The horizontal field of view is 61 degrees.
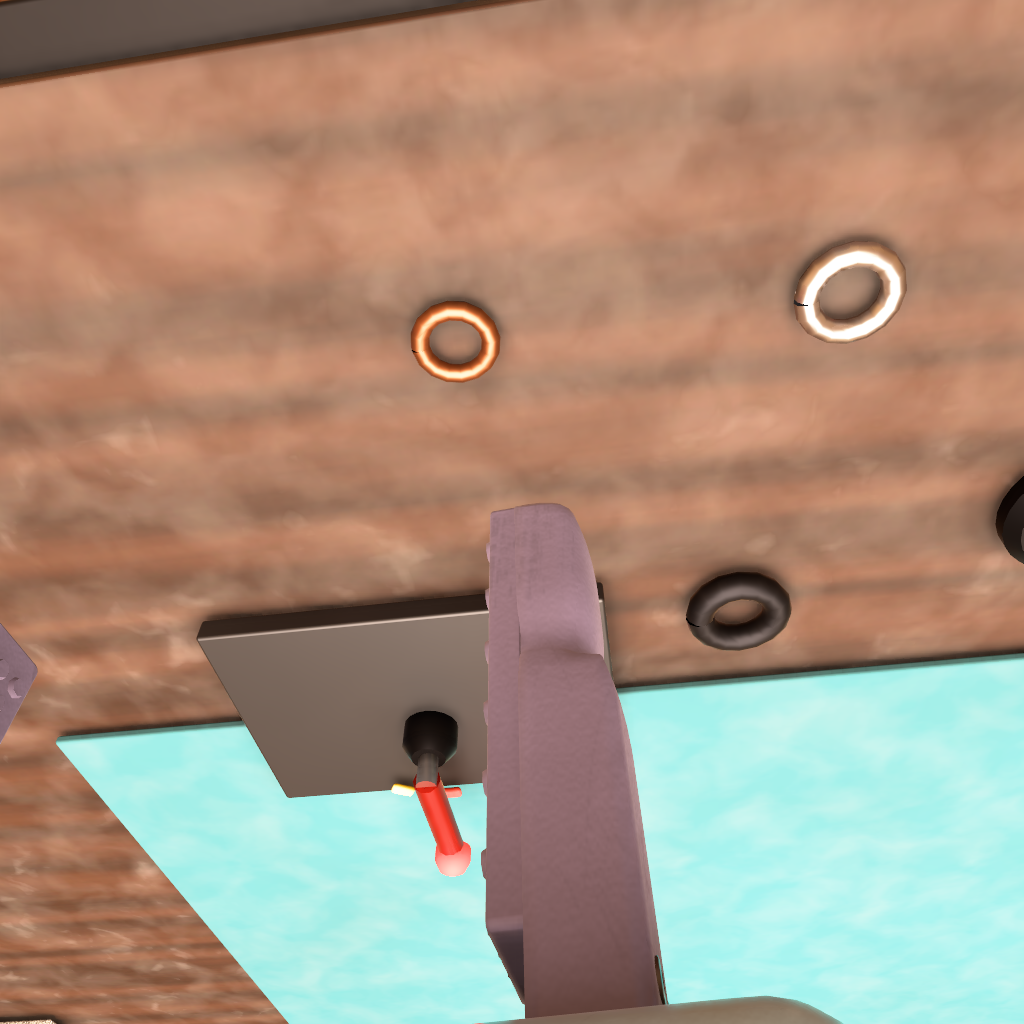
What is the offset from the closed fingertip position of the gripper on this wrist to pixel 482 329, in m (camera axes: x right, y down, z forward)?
(-0.010, -0.080, 0.238)

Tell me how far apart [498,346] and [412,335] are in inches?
1.41

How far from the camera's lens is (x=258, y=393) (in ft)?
1.268

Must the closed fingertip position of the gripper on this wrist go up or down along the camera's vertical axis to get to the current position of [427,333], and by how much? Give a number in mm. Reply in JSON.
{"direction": "up", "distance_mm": 79}

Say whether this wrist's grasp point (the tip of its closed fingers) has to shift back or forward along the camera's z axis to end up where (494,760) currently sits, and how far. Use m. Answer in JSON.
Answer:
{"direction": "back", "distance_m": 0.035}

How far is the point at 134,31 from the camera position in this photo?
302mm

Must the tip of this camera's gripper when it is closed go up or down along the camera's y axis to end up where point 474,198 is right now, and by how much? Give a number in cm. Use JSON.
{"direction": "up", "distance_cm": 12.4}

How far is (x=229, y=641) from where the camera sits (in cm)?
47.0

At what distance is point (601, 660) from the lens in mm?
90

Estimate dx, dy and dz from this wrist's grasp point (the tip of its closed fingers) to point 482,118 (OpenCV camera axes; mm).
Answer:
(-8, -146, 192)

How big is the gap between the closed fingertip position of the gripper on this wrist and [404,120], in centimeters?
24.4

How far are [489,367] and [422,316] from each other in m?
0.035

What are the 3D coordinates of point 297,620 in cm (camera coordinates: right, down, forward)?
(-11.5, 5.8, 46.8)

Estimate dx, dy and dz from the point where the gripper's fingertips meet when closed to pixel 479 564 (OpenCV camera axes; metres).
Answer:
(-0.015, 0.021, 0.336)

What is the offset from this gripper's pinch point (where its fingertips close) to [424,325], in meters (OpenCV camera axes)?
(-0.034, -0.082, 0.237)

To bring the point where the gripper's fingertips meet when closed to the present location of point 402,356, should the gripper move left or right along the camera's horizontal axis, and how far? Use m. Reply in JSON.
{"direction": "left", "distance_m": 0.045}

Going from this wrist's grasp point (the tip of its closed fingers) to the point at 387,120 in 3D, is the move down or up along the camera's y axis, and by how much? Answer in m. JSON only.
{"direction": "up", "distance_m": 0.145}

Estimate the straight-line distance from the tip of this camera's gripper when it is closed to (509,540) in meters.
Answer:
0.011

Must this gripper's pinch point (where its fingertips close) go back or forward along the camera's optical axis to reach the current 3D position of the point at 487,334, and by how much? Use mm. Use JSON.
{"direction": "forward", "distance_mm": 239}

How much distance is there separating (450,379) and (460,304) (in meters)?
0.034
